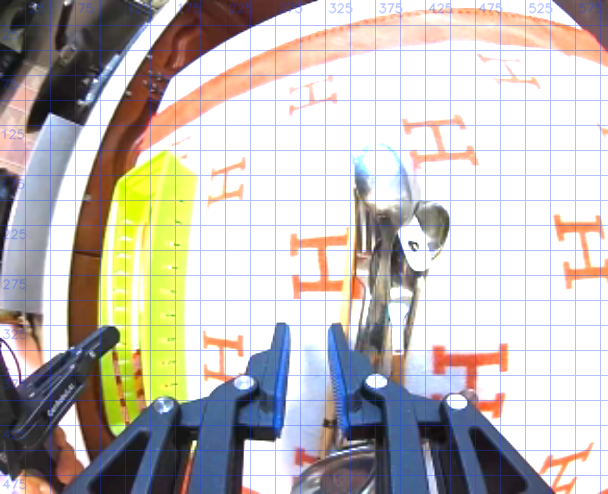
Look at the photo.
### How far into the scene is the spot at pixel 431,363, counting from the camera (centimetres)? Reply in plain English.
That's 12.4 cm.

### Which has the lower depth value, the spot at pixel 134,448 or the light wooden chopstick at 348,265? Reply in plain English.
That's the spot at pixel 134,448.

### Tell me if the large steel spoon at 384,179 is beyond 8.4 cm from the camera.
Yes

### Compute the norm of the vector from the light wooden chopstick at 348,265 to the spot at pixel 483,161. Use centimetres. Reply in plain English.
Roughly 11.2 cm in a straight line.

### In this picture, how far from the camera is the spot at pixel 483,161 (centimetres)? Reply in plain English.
Maybe 13.2 cm.

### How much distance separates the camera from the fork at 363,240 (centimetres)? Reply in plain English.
15.3 cm, roughly.

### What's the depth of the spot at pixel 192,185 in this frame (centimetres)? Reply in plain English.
23.7 cm or so.

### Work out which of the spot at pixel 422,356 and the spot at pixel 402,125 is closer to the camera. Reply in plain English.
The spot at pixel 422,356 is nearer the lens.

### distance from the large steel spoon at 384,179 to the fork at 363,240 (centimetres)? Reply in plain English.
Approximately 3.8 cm.

